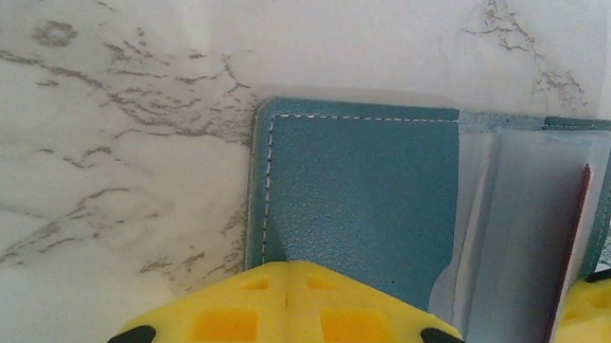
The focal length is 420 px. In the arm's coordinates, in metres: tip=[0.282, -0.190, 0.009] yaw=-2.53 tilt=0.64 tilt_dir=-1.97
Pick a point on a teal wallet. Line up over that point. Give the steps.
Teal wallet: pixel (465, 214)
Spot straight below the gripper: (286, 283)
Error right in the image ≈ 0.063 m
Error up in the image ≈ 0.006 m
Image right, in the arm's axes = (cos(yaw), sin(yaw)) = (cos(-2.53), sin(-2.53)) = (-0.819, -0.574)
Image up, in the arm's axes = (-sin(yaw), cos(yaw)) = (0.574, -0.819)
Move = error right · image right + error up · image up = 0.063 · (-0.819, -0.574) + 0.006 · (0.574, -0.819) = (-0.048, -0.041) m
Goal = tip + move = (0.282, -0.190) + (-0.048, -0.041) = (0.234, -0.231) m
Distance to move = √((-0.048)² + (-0.041)²) = 0.063 m
Lined up already (within 0.02 m)? 0.063 ≥ 0.02, so no
